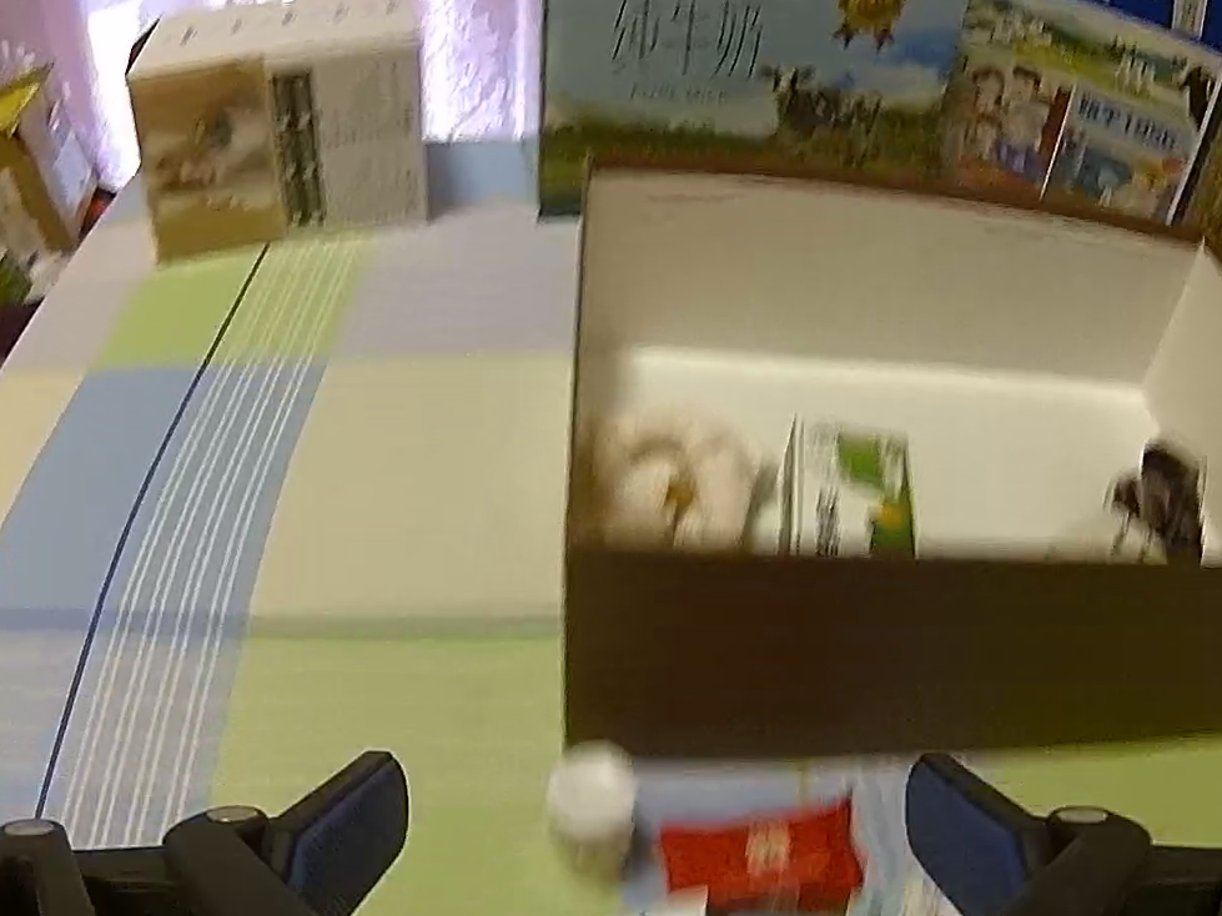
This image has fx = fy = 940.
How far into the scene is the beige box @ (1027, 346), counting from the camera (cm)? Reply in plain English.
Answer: It's roughly 49.2cm from the lens.
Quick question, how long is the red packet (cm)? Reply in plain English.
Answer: Somewhere around 6.2cm.
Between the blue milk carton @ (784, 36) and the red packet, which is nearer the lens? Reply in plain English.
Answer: The red packet, it seems.
